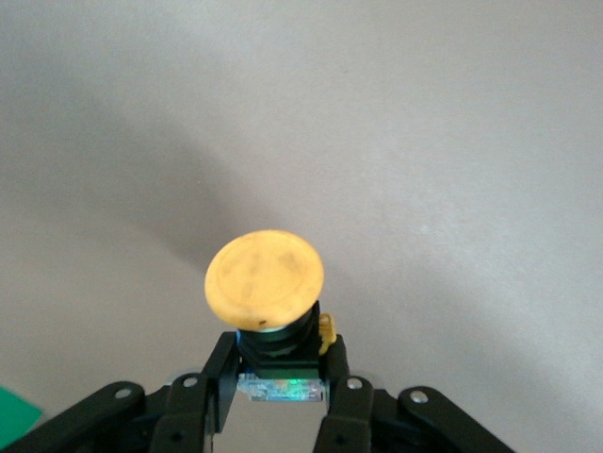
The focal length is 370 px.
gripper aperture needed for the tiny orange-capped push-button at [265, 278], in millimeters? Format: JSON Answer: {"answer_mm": 37}
